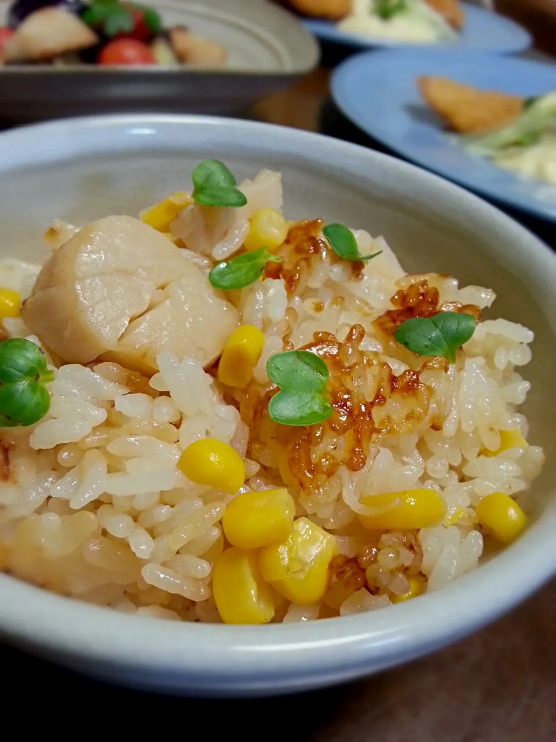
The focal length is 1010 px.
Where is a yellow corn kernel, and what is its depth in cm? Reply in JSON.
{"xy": [404, 510], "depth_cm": 11.8}
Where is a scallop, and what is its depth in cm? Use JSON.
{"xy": [127, 299], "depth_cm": 12.7}
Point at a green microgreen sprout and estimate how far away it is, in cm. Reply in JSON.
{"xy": [436, 334], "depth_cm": 12.9}
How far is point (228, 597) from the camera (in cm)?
11.4
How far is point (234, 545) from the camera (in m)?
0.116
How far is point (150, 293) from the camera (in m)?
0.130
